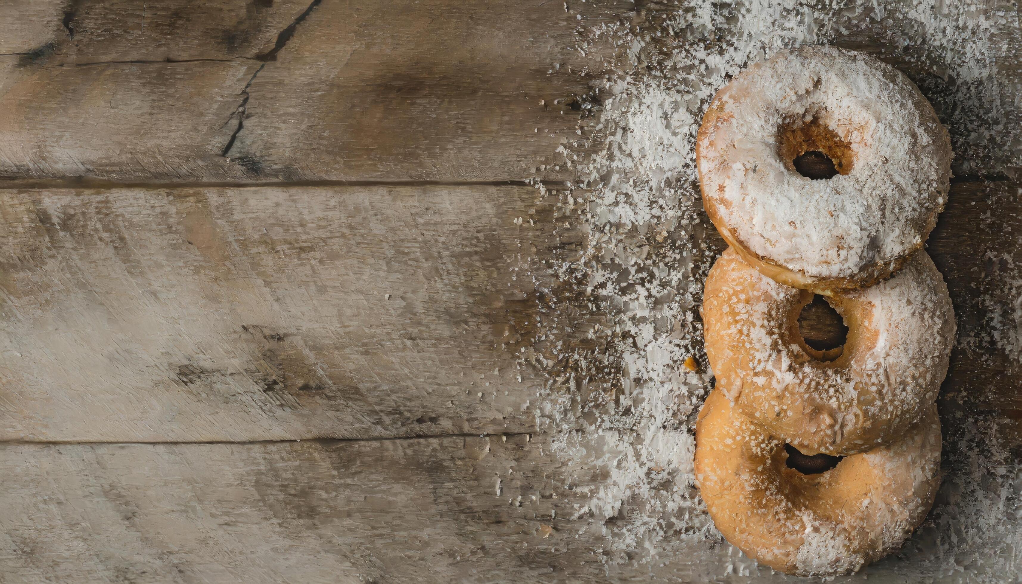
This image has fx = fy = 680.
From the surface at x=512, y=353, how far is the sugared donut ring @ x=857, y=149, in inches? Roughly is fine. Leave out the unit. 6
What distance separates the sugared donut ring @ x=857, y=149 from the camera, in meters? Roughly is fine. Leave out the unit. 0.22
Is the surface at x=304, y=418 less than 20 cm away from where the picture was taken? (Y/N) N
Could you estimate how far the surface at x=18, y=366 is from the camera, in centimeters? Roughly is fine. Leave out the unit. 29
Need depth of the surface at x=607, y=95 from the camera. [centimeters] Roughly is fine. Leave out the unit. 27
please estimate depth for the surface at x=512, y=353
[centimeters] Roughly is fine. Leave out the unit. 28
